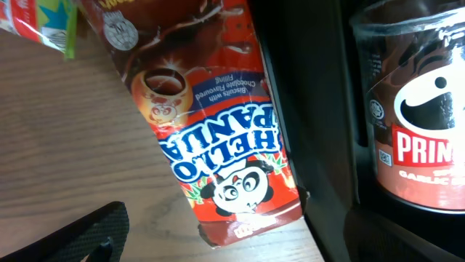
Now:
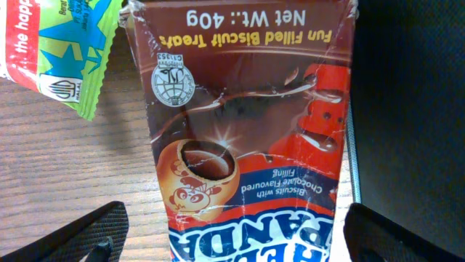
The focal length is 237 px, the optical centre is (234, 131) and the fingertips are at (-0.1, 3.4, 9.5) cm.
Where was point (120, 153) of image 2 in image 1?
[111, 98]
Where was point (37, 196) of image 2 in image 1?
[45, 140]
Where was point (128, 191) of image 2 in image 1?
[121, 131]
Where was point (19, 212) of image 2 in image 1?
[30, 154]
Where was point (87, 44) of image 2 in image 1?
out of view
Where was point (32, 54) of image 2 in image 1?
[32, 10]
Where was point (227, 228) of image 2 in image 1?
[196, 128]
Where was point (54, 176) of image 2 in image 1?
[57, 121]
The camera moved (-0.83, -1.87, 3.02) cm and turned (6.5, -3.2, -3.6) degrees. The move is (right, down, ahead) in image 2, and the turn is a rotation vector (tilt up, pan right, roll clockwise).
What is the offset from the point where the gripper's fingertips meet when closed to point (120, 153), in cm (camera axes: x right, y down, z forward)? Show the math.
In image 1: (111, 98)
Lens distortion: small
Without the rotation = (111, 98) rotated by (-6.5, 3.2, 3.6) degrees = (130, 119)
Shift in y = 119 − 153 = -34 px
Pixels from centre = 119 − 131 = -12 px
Depth = (focal length × move down − pixels from centre × move ahead) / shift = (237 × (-1.87) − (-12) × 3.02) / (-34) = (-443.19 − (-36.24)) / (-34) = -406.95 / (-34) = 12.0 cm
Right of the camera = (x − centre x) × depth / focal length = (120 − 234) × 12.0 / 237 = -5.8 cm
Down from the camera = (y − centre y) × depth / focal length = (153 − 131) × 12.0 / 237 = 1.1 cm
From the fingertips = (right, down, depth) − fingertips = (-5.8, 1.1, 12.0) − (-0.1, 3.4, 9.5) = (-5.7, -2.3, 2.5) cm
Would closing now pinch that exact spot? no
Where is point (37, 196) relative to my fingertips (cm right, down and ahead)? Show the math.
In image 1: (45, 140)
Lens distortion: small
Without the rotation = (45, 140) rotated by (-6.5, 3.2, 3.6) degrees = (63, 155)
Shift in y = 155 − 196 = -41 px
Pixels from centre = 155 − 131 = 24 px
Depth = (focal length × move down − pixels from centre × move ahead) / shift = (237 × (-1.87) − 24 × 3.02) / (-41) = (-443.19 − 72.48) / (-41) = -515.67 / (-41) = 12.6 cm
Right of the camera = (x − centre x) × depth / focal length = (37 − 234) × 12.6 / 237 = -10.5 cm
Down from the camera = (y − centre y) × depth / focal length = (196 − 131) × 12.6 / 237 = 3.5 cm
From the fingertips = (right, down, depth) − fingertips = (-10.5, 3.5, 12.6) − (-0.1, 3.4, 9.5) = (-10.4, 0.1, 3.1) cm
Would closing now pinch that exact spot? no
